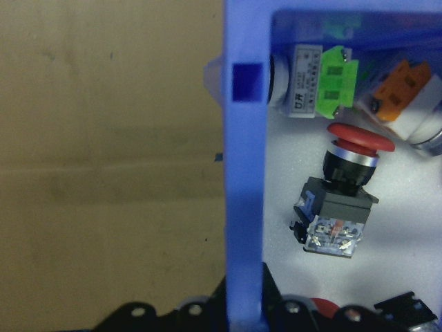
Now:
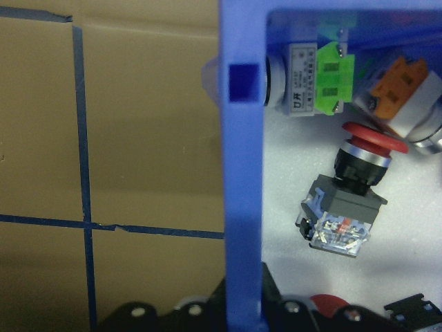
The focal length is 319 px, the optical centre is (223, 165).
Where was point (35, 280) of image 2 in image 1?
out of view
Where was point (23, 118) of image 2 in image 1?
out of view
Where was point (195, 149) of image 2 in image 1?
[19, 267]
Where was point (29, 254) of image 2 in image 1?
out of view
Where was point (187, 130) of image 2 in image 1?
[7, 252]
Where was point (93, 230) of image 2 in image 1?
out of view
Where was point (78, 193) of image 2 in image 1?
out of view
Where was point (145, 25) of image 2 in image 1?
out of view
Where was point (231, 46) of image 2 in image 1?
moved
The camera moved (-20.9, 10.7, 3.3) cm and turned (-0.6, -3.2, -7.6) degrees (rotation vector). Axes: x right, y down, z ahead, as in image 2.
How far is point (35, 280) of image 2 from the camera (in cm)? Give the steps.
Same point in image 1: out of view, so can't triangulate
Depth ≈ 43.1 cm
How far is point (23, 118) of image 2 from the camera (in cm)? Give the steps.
Same point in image 1: out of view, so can't triangulate
Depth ≈ 35.9 cm
